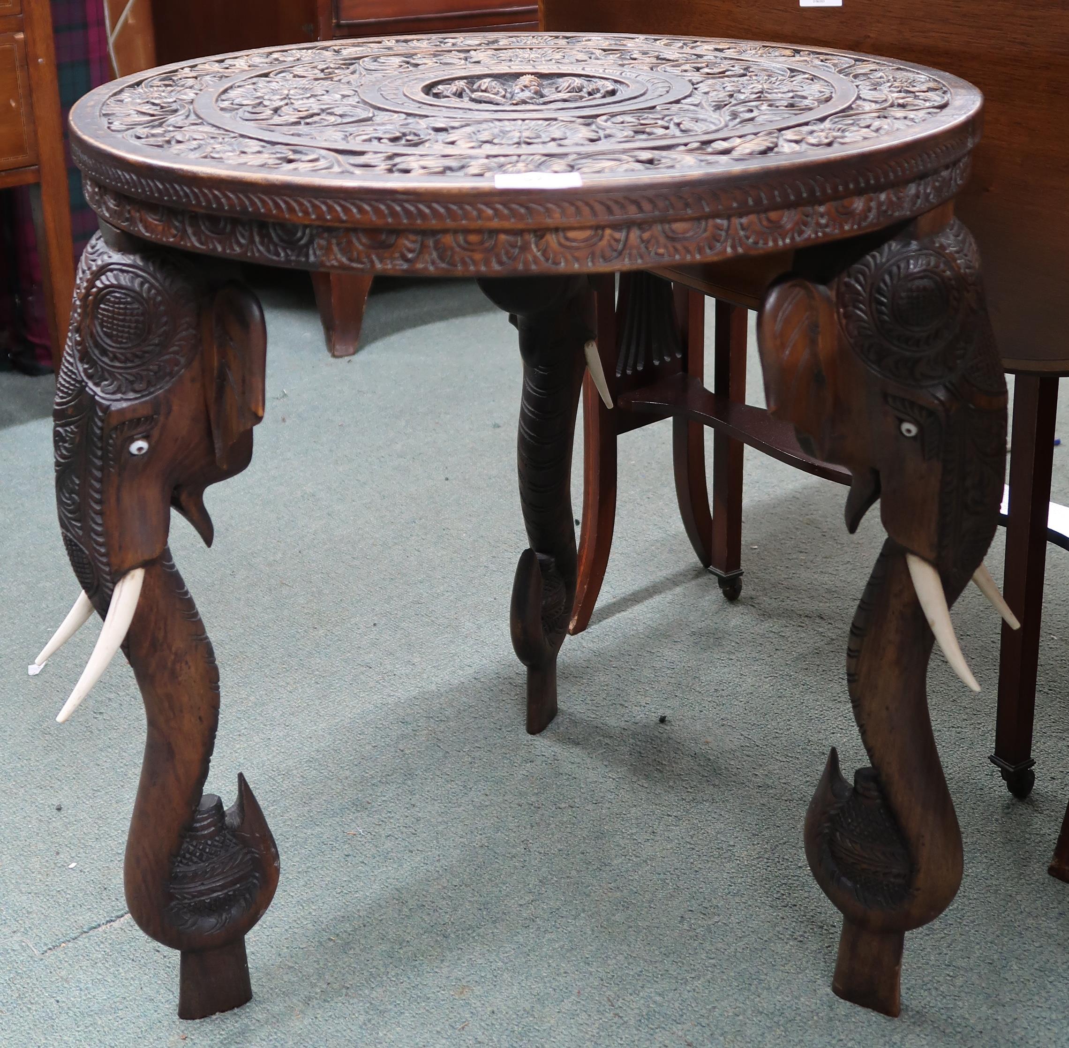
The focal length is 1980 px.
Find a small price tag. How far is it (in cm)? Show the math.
Pixel: (539, 180)
Edges: (494, 181), (582, 180)
Apparent size = sqrt((582 - 494)^2 + (181 - 180)^2) = 88 px
Real size ≈ 5.1 cm
Depth = focal length * real size / apparent size = 1980 * 5.1 / 88 = 114.8 cm
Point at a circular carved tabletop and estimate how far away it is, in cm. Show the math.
Pixel: (520, 149)
Edges: (77, 162), (975, 142)
Apparent size = sqrt((975 - 77)^2 + (162 - 142)^2) = 898 px
Real size ≈ 56.7 cm
Depth = focal length * real size / apparent size = 1980 * 56.7 / 898 = 125.0 cm
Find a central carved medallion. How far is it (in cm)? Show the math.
Pixel: (523, 90)
Edges: (425, 90), (619, 88)
Apparent size = sqrt((619 - 425)^2 + (90 - 88)^2) = 194 px
Real size ≈ 14.3 cm
Depth = focal length * real size / apparent size = 1980 * 14.3 / 194 = 145.9 cm
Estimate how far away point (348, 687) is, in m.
1.921
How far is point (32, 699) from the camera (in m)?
1.904
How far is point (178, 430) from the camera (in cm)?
130.4
